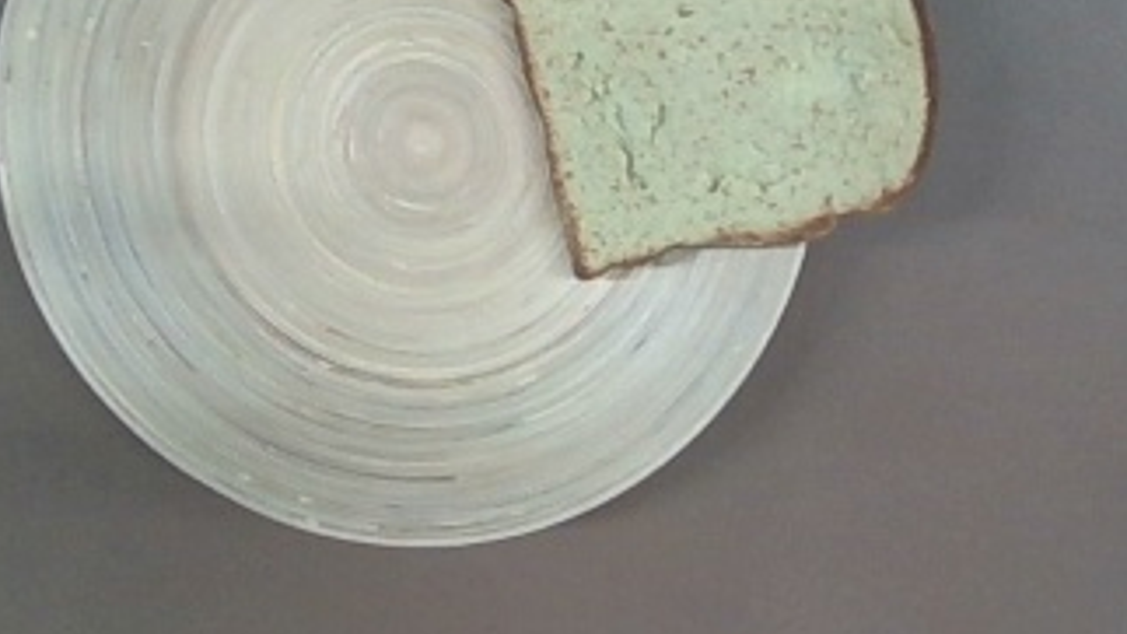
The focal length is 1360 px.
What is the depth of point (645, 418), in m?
0.52
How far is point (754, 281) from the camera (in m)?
0.51
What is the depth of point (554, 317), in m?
0.53
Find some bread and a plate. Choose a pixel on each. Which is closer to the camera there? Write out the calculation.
Bread: pixel (736, 92), depth ≈ 47.0 cm
Plate: pixel (327, 148), depth ≈ 52.5 cm
Comparison: 47.0 < 52.5
Closer: bread
